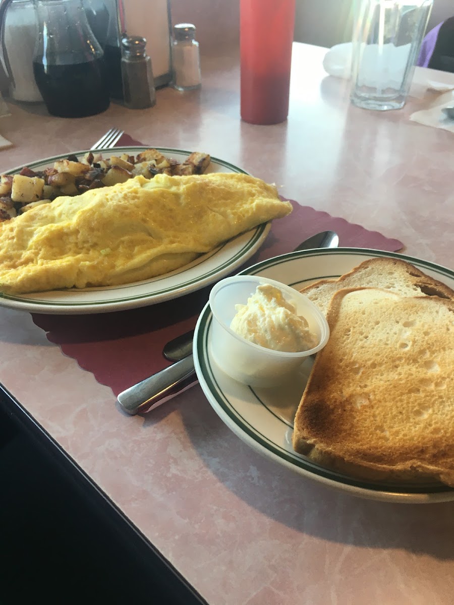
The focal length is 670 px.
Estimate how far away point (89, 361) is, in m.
0.425
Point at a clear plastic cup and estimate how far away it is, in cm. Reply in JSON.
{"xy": [247, 351], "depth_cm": 35.6}
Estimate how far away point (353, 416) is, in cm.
34.7
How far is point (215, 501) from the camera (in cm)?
35.6
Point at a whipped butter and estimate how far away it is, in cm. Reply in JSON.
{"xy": [273, 321], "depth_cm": 36.2}
